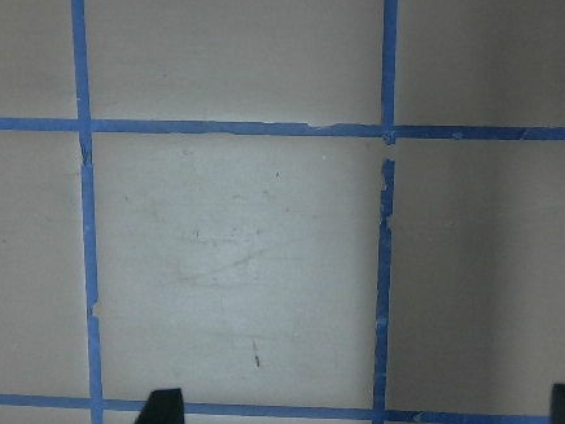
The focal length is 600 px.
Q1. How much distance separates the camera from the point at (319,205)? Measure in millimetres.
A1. 474 millimetres.

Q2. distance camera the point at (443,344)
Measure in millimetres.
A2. The point at (443,344) sits about 489 millimetres away.

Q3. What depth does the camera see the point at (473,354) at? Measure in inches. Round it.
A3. Around 19 inches.

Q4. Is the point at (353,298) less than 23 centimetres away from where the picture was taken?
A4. No.

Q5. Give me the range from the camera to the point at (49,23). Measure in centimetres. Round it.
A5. It's 46 centimetres away.

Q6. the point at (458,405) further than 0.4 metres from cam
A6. Yes.

